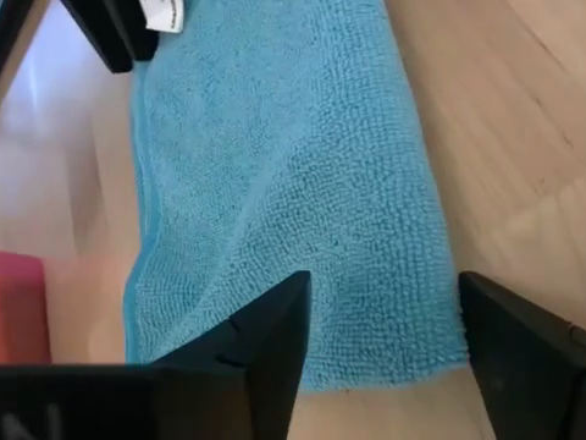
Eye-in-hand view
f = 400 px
**Question:** Follow the gripper's pointing line: does it get within 3.1 centimetres of the towel at pixel (x=285, y=177)? True or false?
**Answer:** false

**Question:** Depth estimate for the towel at pixel (x=285, y=177), please. (Unit: centimeters) Reply in plain English.
**Answer:** Approximately 12.9 centimetres.

